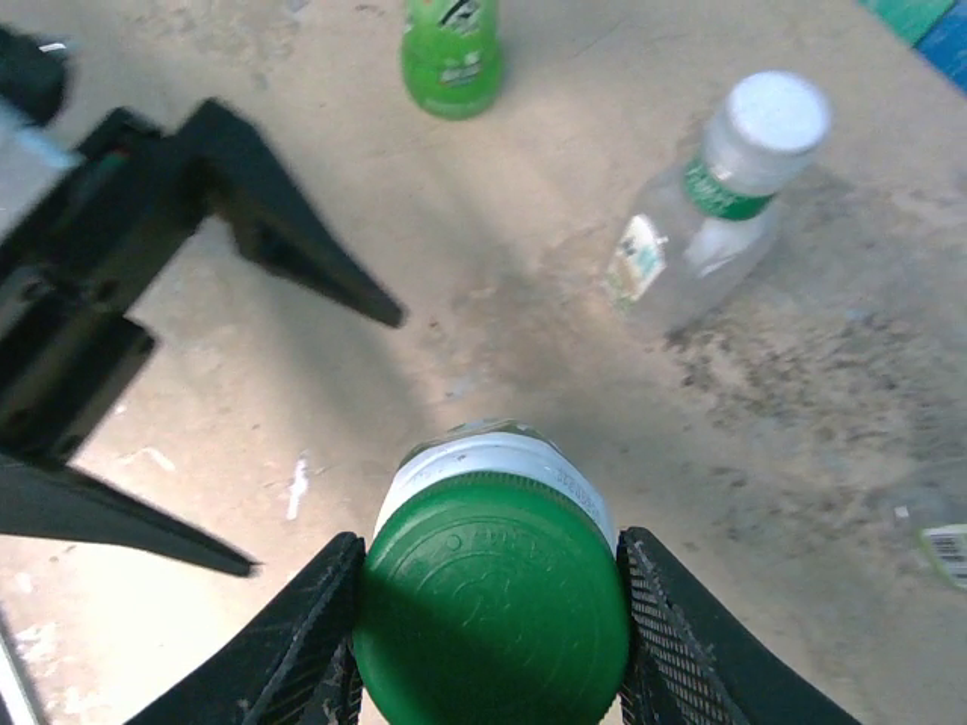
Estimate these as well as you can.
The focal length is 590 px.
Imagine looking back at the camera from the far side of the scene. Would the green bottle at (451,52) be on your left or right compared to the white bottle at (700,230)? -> Right
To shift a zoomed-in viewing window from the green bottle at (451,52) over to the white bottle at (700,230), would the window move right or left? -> Right
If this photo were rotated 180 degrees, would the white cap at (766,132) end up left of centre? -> Yes
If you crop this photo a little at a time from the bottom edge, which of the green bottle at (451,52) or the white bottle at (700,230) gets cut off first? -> The white bottle
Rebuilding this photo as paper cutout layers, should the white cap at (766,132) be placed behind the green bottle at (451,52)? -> No
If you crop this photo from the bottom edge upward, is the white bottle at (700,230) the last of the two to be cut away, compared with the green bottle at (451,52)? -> No
